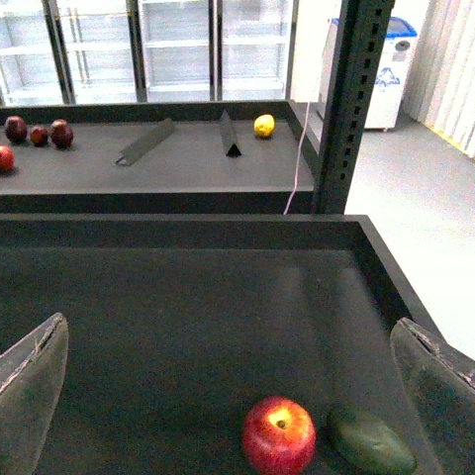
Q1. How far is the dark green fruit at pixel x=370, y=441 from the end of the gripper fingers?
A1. 0.421 m

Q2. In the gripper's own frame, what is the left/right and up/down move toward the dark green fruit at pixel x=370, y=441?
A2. right 0.180 m, down 0.332 m

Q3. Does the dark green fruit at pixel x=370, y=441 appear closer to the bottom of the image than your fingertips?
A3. yes

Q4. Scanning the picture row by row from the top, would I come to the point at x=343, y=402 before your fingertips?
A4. no

